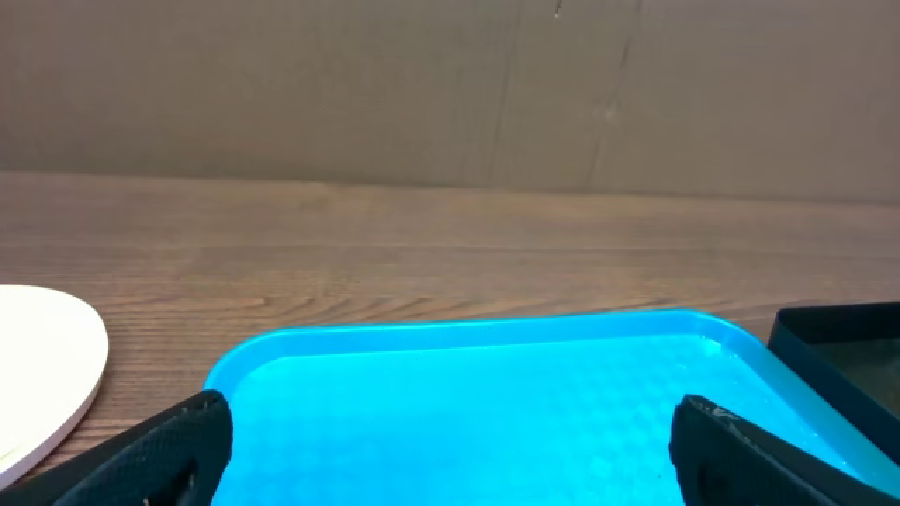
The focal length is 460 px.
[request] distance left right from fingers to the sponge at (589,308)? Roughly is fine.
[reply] not visible
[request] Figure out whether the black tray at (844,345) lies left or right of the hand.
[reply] right
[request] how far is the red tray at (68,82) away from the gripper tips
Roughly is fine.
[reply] not visible
